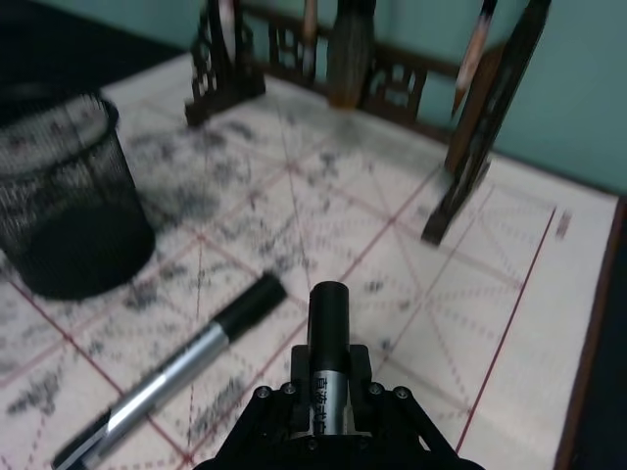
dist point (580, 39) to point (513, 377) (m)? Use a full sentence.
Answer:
Measured point to point, point (580, 39) and point (513, 377) are 0.27 m apart.
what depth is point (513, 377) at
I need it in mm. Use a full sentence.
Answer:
The distance between the lens and point (513, 377) is 211 mm.
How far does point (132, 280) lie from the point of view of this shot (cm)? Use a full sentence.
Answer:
The z-distance from the camera to point (132, 280) is 25 cm.
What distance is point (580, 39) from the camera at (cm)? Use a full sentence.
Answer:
The range from the camera to point (580, 39) is 30 cm.
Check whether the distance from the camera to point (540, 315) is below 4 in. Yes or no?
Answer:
No
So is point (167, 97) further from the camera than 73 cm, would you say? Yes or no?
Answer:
No
